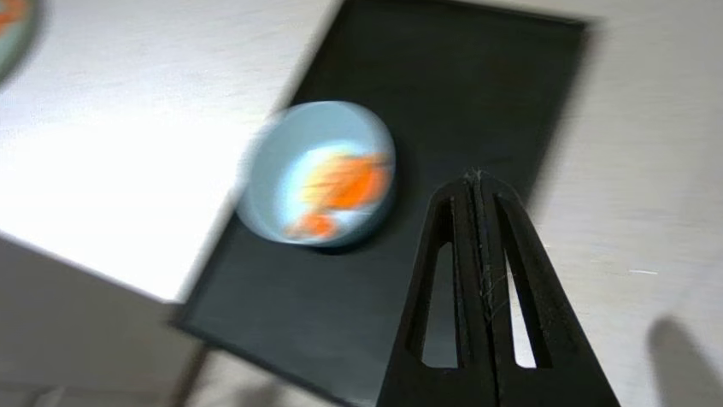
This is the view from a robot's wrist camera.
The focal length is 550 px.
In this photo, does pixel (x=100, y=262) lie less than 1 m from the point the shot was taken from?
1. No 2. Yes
2
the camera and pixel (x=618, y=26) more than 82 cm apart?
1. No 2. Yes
1
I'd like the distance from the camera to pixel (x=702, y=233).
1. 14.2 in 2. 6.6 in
1
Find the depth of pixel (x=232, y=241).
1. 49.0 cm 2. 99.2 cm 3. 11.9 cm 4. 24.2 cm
1
